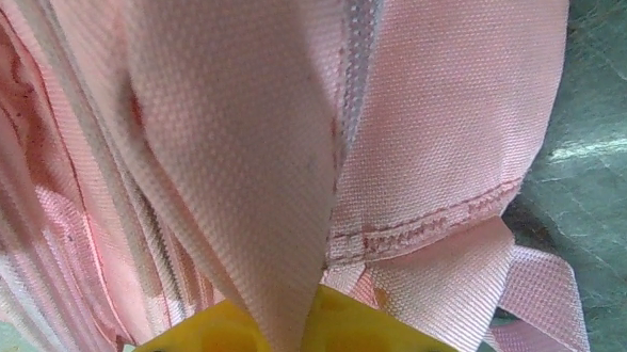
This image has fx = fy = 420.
Q1. Are my fingertips within 4 centimetres of the strap @ (549,318)?
Options: No | Yes
A1. No

